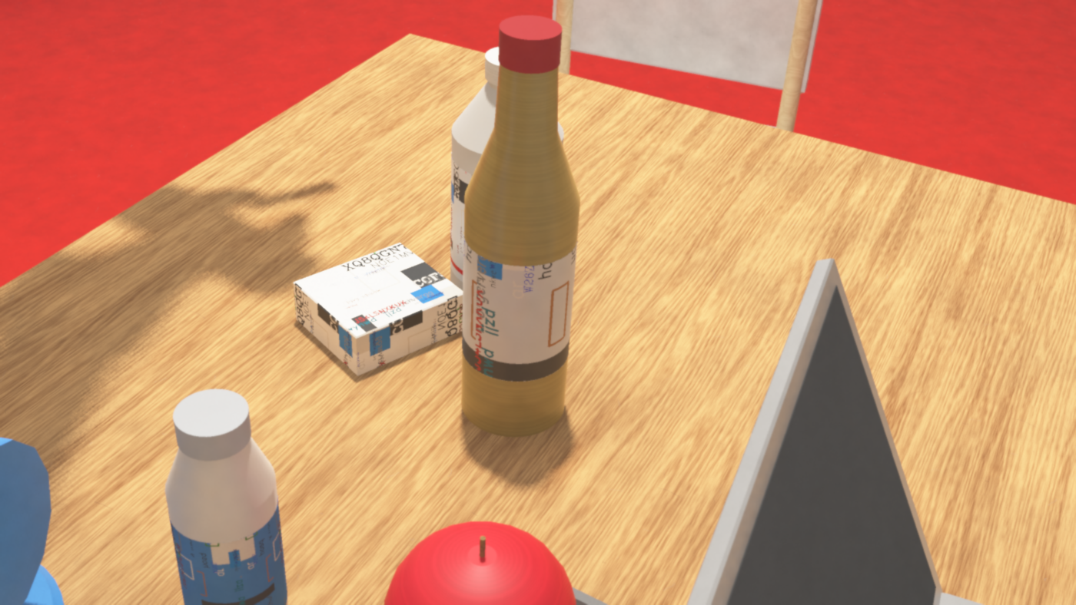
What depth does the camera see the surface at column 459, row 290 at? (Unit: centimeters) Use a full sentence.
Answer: The camera sees the surface at column 459, row 290 at a depth of 75.3 cm.
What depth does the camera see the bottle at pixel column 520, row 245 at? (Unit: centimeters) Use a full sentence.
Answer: The camera sees the bottle at pixel column 520, row 245 at a depth of 61.5 cm.
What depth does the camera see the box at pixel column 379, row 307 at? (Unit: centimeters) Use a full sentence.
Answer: The camera sees the box at pixel column 379, row 307 at a depth of 73.4 cm.
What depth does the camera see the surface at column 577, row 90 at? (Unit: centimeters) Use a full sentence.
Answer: The camera sees the surface at column 577, row 90 at a depth of 106.4 cm.
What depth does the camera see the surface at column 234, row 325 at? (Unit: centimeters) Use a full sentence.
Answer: The camera sees the surface at column 234, row 325 at a depth of 76.1 cm.
